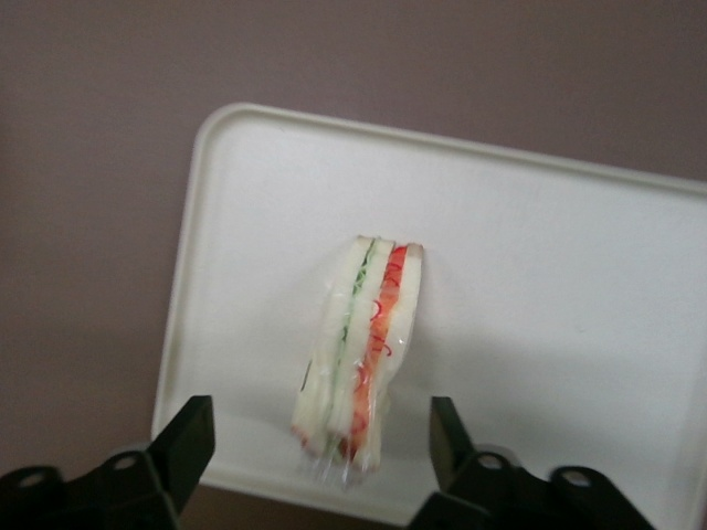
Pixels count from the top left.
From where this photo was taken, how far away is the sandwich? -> Around 0.23 m
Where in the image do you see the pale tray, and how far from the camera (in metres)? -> 552,276, 0.29 m
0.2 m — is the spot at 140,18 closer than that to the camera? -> Nope
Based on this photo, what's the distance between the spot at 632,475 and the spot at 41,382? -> Around 0.43 m
